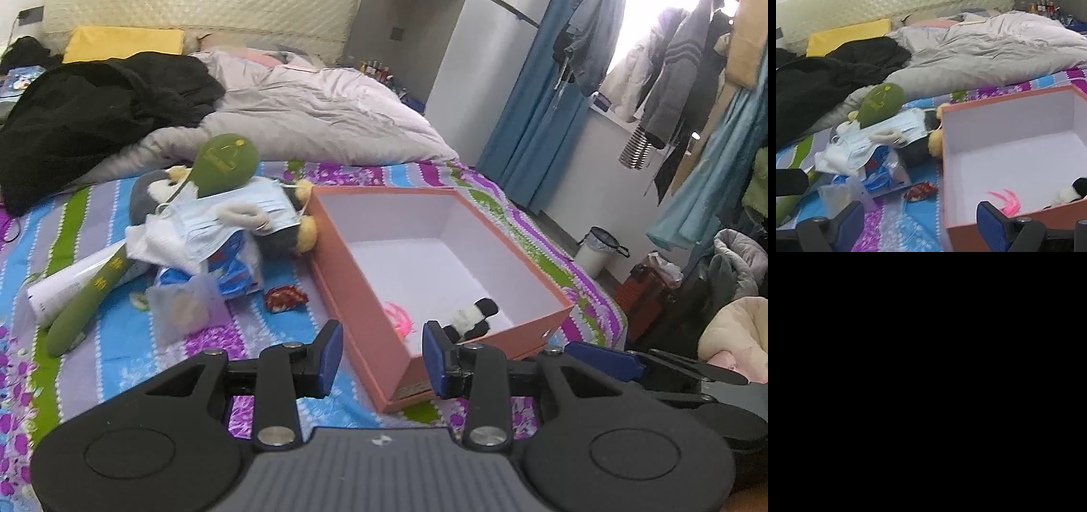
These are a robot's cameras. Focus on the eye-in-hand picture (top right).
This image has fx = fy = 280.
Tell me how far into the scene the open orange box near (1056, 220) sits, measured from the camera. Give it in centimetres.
30.0 cm
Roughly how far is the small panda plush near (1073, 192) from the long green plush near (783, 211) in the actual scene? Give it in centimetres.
56.9 cm
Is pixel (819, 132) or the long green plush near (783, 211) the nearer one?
The long green plush near (783, 211)
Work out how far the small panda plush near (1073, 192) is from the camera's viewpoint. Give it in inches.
15.2 in
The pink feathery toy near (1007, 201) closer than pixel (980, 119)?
Yes
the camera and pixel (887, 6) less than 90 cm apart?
No
